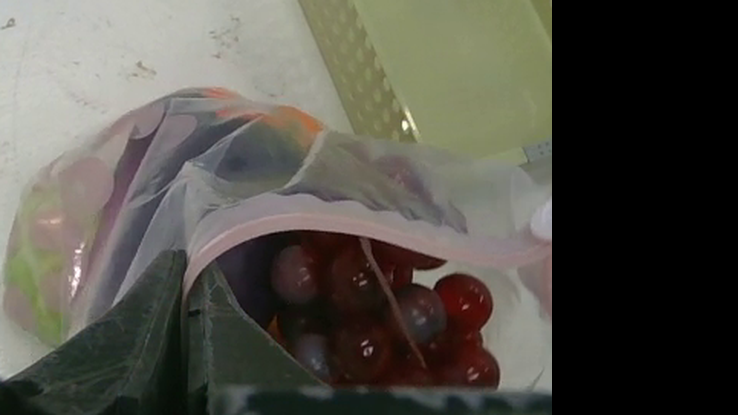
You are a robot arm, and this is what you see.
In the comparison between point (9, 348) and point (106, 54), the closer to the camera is point (9, 348).
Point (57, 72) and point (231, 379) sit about 400 mm from each other.
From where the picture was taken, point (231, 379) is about 79 mm away.
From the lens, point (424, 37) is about 518 mm away.
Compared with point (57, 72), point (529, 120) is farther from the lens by 86 mm.
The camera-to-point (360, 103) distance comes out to 458 mm.
